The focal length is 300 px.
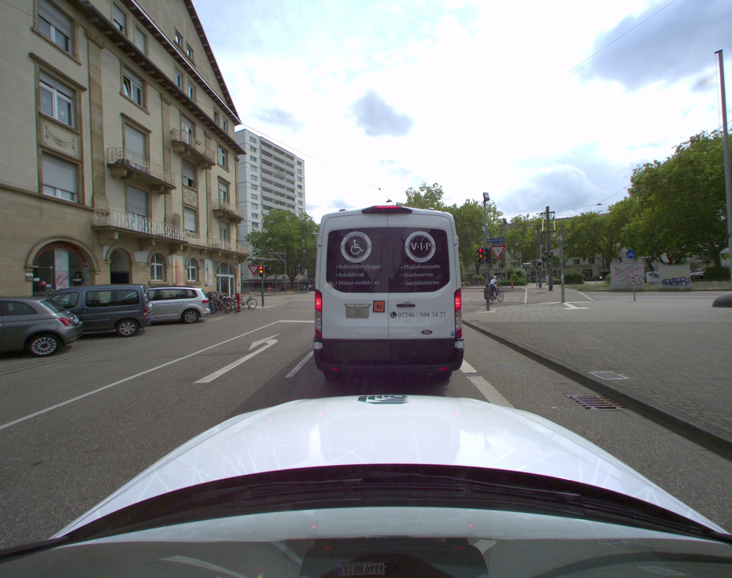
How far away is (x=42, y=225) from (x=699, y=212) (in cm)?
6471

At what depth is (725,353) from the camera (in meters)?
4.71

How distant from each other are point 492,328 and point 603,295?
58.3 feet

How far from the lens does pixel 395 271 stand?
3819 mm

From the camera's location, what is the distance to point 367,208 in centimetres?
383

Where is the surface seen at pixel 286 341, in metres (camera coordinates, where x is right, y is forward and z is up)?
(-2.14, 8.40, -1.41)

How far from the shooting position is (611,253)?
70008 mm

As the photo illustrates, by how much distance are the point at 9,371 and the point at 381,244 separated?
8.66 meters

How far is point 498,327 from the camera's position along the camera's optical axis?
8855 mm

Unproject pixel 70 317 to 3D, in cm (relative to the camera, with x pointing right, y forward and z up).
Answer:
(-802, 859, -75)

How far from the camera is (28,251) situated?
1307 cm

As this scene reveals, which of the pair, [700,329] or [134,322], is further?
[134,322]

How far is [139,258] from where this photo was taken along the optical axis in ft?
61.7

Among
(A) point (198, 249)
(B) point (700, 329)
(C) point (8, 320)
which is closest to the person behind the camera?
(B) point (700, 329)

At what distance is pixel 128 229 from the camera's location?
1689 centimetres

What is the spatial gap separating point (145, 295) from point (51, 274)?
10676mm

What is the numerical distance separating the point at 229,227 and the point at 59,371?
25340 millimetres

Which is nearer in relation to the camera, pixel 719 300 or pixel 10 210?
pixel 719 300

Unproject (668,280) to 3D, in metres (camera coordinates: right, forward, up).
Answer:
(22.45, 21.42, 0.64)

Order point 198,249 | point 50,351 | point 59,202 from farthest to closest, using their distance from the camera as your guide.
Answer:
point 198,249, point 59,202, point 50,351

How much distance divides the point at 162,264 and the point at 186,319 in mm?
9640

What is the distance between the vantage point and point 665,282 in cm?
2152
